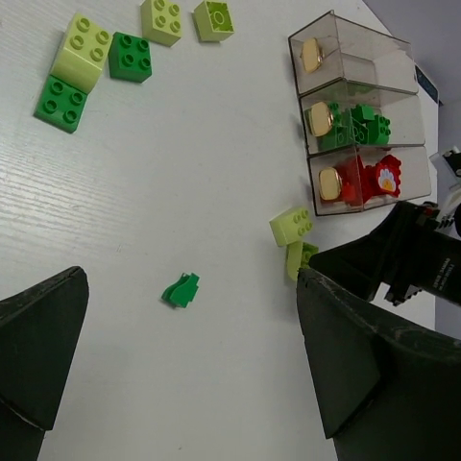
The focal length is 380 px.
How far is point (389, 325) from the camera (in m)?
0.088
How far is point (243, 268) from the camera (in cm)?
40.7
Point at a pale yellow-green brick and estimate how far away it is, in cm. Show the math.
Location: (80, 61)
Edges: (70, 83), (96, 24)
Span in pixels = sqrt((96 - 70)^2 + (83 - 24)^2) = 64 px
Physical span ≈ 5.0 cm
Distance = focal length * physical span / span in pixels = 380 * 5.0 / 64 = 29.7 cm
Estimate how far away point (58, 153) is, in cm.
29.4
